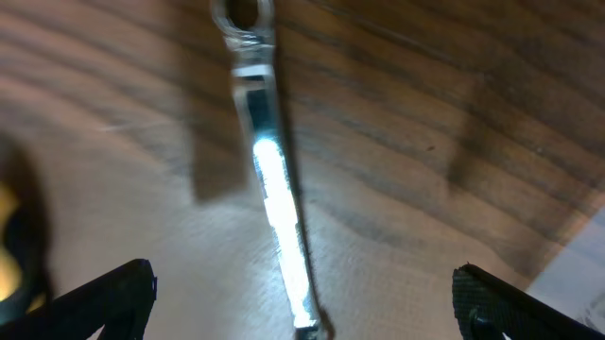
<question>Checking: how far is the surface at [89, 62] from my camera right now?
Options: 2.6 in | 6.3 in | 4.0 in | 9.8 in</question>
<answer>4.0 in</answer>
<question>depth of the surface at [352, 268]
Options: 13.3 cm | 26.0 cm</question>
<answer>13.3 cm</answer>
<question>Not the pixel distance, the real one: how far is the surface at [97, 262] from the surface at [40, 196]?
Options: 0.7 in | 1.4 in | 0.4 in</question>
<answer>1.4 in</answer>
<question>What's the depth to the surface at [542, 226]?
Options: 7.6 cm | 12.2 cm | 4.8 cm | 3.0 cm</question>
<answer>12.2 cm</answer>
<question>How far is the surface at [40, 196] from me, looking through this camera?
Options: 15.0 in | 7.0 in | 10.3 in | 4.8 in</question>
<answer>4.8 in</answer>
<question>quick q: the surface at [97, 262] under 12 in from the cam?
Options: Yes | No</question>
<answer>Yes</answer>
